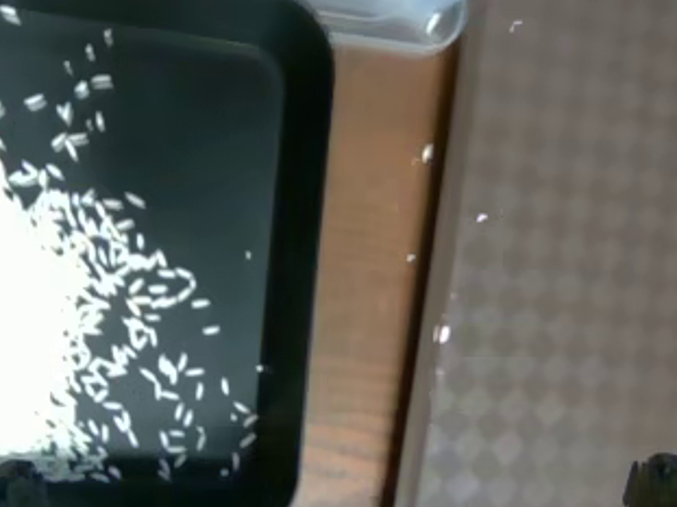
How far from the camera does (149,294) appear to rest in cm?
26.0

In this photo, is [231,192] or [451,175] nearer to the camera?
[231,192]

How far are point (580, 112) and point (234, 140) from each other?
0.491ft

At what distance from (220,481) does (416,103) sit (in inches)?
6.57

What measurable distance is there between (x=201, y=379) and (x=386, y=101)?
0.427 ft

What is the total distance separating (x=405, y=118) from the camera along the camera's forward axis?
28.5 cm

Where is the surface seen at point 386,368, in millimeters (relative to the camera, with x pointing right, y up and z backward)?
(19, -47, -288)

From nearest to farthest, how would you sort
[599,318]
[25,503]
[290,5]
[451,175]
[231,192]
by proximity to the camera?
[25,503]
[290,5]
[231,192]
[451,175]
[599,318]

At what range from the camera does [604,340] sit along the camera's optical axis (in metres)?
0.311

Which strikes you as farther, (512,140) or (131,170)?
(512,140)

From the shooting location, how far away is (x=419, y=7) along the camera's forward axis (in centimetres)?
26.8

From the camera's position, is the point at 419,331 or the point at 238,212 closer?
the point at 238,212

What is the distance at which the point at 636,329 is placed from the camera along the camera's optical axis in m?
0.316

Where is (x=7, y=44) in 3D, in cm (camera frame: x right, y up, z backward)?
(-11.5, 7.3, -24.4)

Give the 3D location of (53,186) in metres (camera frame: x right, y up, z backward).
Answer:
(-0.101, 0.024, -0.250)

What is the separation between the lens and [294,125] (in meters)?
0.266

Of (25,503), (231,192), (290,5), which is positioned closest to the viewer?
(25,503)

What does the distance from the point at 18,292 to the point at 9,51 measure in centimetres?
8.5

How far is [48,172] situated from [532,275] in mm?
196

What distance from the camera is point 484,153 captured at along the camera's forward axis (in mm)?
293

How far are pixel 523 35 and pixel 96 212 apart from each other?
186 mm

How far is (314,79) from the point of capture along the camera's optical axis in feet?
0.835

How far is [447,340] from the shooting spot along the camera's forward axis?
292 mm
